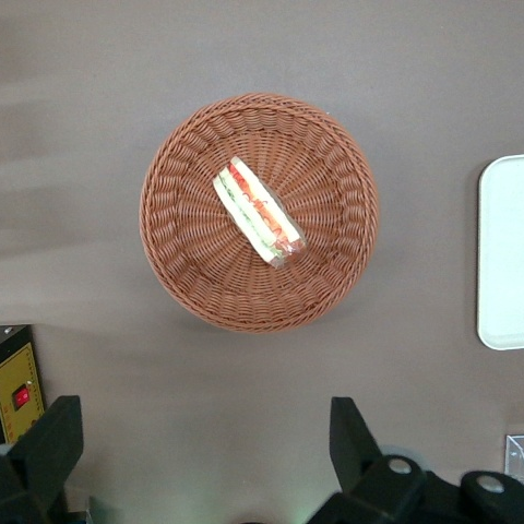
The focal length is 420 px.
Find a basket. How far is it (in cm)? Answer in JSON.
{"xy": [301, 153], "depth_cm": 54.0}
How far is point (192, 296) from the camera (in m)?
0.557
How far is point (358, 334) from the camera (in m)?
0.604
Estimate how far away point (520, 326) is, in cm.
59.0
